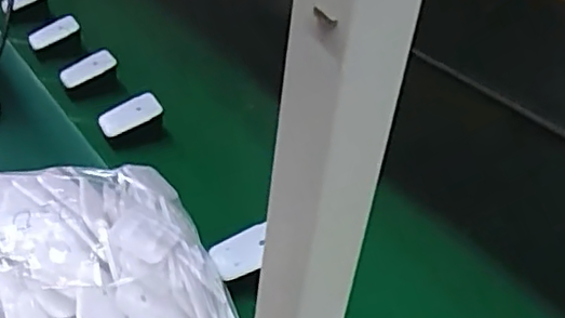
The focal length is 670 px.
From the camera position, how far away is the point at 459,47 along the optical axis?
1.335 meters

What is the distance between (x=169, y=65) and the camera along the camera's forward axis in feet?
5.318

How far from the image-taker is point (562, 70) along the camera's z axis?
126.7 centimetres

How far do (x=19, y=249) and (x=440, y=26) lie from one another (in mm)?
1059

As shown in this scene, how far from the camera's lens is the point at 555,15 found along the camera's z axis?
1303 mm

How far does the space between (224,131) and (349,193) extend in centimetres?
136.2

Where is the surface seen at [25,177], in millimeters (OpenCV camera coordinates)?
(-203, 14, 510)

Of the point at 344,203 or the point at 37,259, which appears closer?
the point at 344,203

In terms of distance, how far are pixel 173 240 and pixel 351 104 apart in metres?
0.224

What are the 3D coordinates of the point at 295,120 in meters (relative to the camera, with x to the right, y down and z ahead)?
(0.005, -0.017, 0.324)

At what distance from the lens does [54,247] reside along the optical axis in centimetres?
44.0

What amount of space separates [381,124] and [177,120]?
1.408m

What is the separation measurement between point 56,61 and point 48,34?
0.042m

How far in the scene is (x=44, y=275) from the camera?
0.421 m

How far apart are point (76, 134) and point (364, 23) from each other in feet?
1.900

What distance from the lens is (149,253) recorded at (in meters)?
0.456

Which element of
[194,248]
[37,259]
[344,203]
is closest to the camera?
[344,203]

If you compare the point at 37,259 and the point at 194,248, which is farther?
the point at 194,248

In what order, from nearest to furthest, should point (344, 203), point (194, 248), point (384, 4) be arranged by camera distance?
1. point (384, 4)
2. point (344, 203)
3. point (194, 248)

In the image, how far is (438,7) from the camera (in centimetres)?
133.6

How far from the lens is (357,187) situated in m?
0.338

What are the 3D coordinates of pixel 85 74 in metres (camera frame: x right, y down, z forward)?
(-0.240, -0.104, 0.808)
